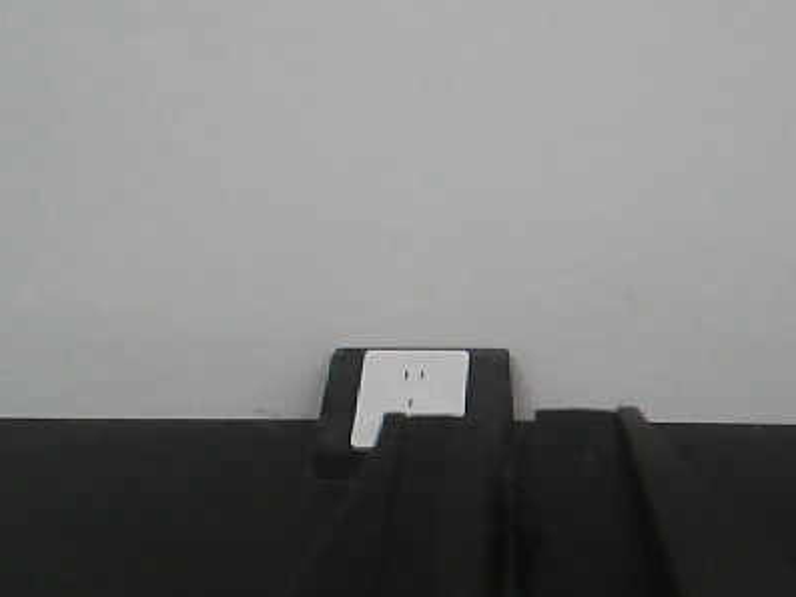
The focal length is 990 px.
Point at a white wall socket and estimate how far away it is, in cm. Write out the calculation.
Position in the image: (404, 381)
Edge pixels: (357, 399), (464, 399)
Apparent span = 464 - 357 = 107 px
Real span ≈ 8.4 cm
Distance = focal length × real span / apparent span = 990 × 8.4 / 107 = 77.7 cm
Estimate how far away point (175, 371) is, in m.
0.849
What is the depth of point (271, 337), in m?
0.832
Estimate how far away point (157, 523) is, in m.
0.716
